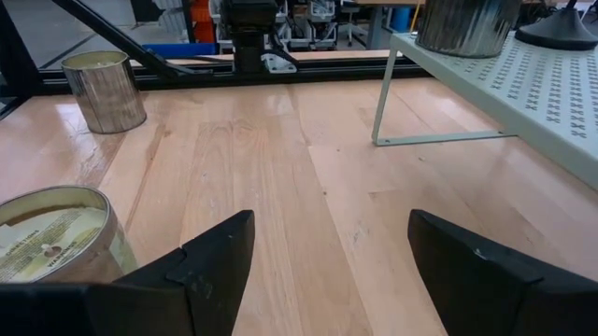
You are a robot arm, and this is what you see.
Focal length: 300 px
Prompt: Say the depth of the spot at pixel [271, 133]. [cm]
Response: The spot at pixel [271, 133] sits about 41.5 centimeters away.

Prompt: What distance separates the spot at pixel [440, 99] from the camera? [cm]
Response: I'd say 51.5 centimeters.

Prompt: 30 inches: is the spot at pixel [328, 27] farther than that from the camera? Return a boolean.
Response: True

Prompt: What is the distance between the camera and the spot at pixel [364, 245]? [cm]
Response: Depth: 26.6 centimeters.

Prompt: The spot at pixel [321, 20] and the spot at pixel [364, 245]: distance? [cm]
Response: Estimated: 198.2 centimeters.

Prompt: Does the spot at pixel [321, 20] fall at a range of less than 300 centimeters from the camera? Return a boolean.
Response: True

